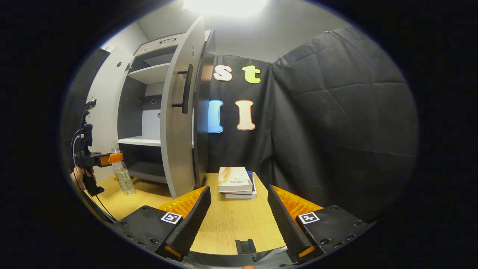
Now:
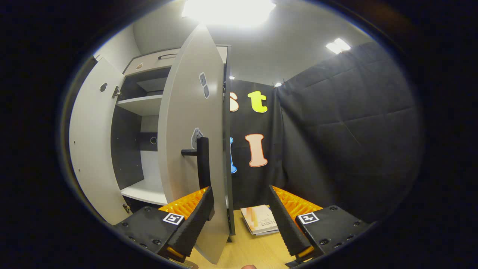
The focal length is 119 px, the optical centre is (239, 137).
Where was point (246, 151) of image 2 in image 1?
[234, 115]
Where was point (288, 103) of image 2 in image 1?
[280, 76]
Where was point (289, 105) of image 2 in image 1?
[280, 78]
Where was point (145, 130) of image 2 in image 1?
[148, 94]
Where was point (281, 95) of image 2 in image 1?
[275, 69]
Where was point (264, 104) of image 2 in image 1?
[258, 76]
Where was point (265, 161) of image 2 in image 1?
[253, 126]
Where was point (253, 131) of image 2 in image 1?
[243, 98]
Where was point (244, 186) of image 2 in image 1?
[230, 147]
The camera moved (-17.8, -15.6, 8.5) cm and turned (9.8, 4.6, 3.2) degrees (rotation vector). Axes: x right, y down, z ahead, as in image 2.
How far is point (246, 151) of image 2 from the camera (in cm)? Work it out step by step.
Match in image 1: (234, 115)
Lens distortion: small
Corrected for the turn = (234, 115) rotated by (-9.8, -4.6, -3.2) degrees = (224, 136)
Parallax in x = 224 - 246 = -22 px
Pixels from centre = 224 - 239 = -15 px
Depth = (focal length × move right - pixels from centre × move ahead) / parallax = (119 × (-17.8) - (-15) × 8.5) / (-22) = (-2118.2 - (-127.5)) / (-22) = -1990.7 / (-22) = 90.5 cm
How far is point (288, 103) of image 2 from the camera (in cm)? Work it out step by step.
Match in image 1: (280, 76)
Lens distortion: too large to triangulate
Depth by eye ≈ 100.0 cm
